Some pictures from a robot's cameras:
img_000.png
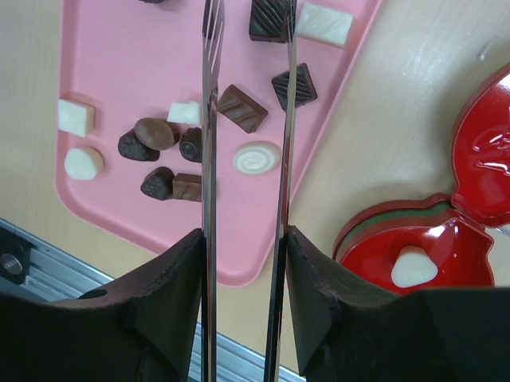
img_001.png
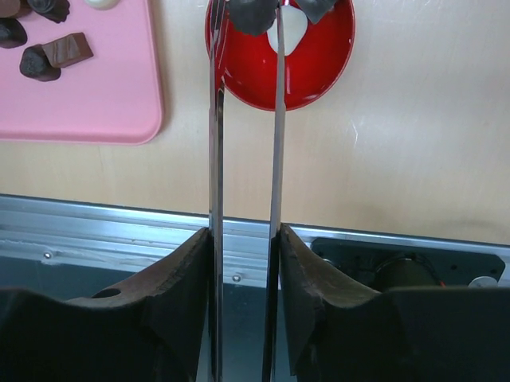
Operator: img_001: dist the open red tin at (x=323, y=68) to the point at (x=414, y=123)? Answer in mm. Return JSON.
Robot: {"answer_mm": 99}
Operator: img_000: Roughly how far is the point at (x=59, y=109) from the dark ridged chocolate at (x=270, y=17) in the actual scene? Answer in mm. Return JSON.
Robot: {"answer_mm": 189}
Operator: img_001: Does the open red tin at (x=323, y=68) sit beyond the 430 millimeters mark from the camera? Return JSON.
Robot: {"answer": false}
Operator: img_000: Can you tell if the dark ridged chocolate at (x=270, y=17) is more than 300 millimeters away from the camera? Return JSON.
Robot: {"answer": false}
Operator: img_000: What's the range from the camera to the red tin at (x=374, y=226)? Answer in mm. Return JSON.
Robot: {"answer_mm": 227}
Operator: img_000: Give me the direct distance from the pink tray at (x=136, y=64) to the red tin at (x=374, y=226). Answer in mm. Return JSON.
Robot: {"answer_mm": 220}
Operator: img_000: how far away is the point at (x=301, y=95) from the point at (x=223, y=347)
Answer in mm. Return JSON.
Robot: {"answer_mm": 287}
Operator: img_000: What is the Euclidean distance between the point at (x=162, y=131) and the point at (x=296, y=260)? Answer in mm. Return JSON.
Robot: {"answer_mm": 182}
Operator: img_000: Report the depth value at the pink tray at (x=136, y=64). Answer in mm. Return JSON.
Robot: {"answer_mm": 246}
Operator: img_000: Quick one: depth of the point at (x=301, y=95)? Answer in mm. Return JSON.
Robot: {"answer_mm": 215}
